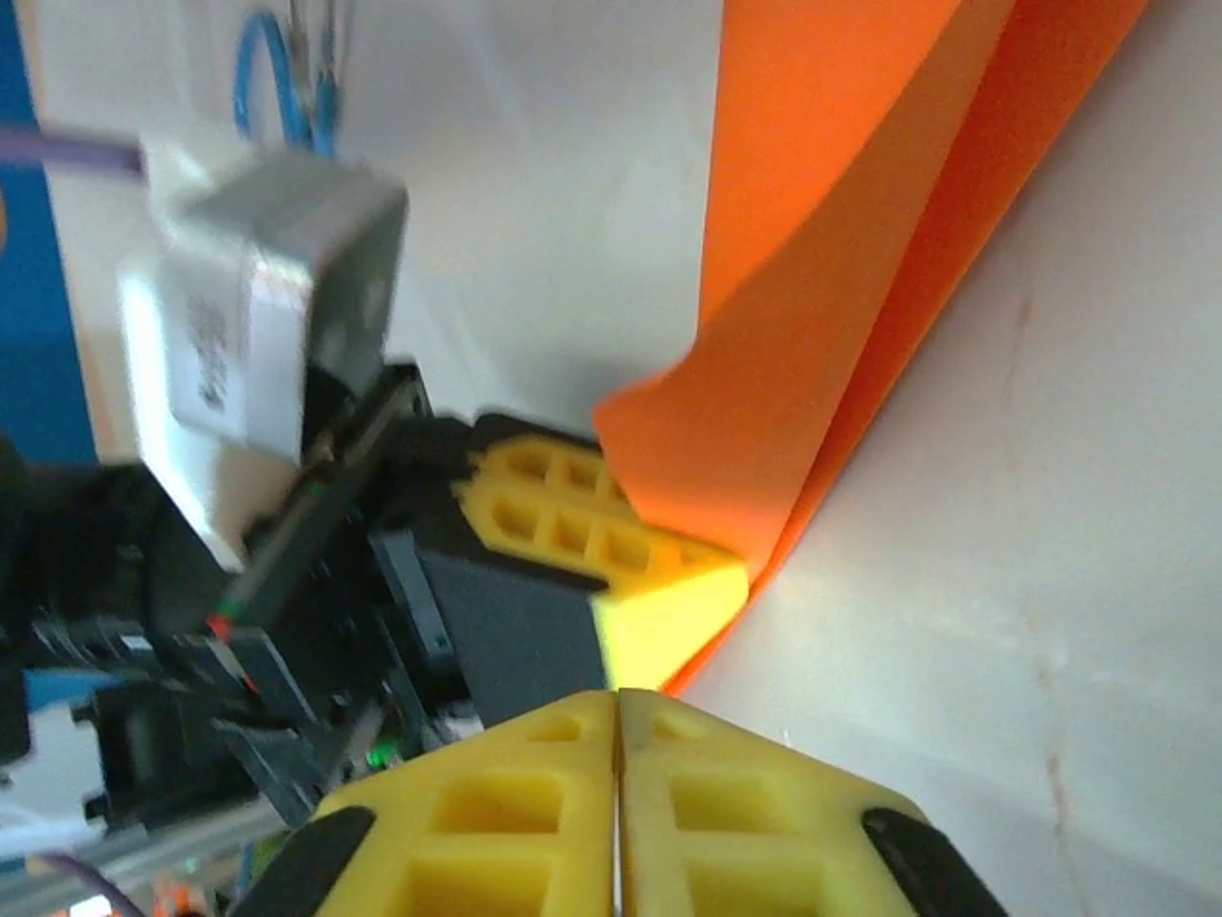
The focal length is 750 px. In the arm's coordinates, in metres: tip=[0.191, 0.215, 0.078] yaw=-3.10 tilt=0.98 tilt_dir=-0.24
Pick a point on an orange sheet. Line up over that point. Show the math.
Orange sheet: pixel (875, 100)
Spot straight below the gripper: (937, 599)
Error right in the image: about -0.018 m
Error up in the image: about 0.084 m
Image right, in the arm's axes = (cos(yaw), sin(yaw)) = (cos(-3.10), sin(-3.10)) = (-0.999, -0.042)
Image up, in the arm's axes = (-sin(yaw), cos(yaw)) = (0.042, -0.999)
Move = error right * image right + error up * image up = -0.018 * (-0.999, -0.042) + 0.084 * (0.042, -0.999) = (0.022, -0.083) m
New position = tip + move = (0.191, 0.215) + (0.022, -0.083) = (0.213, 0.132) m
Distance to move = sqrt(0.022^2 + (-0.083)^2) = 0.086 m
Lined up already (within 0.02 m)? 0.086 >= 0.02, so no
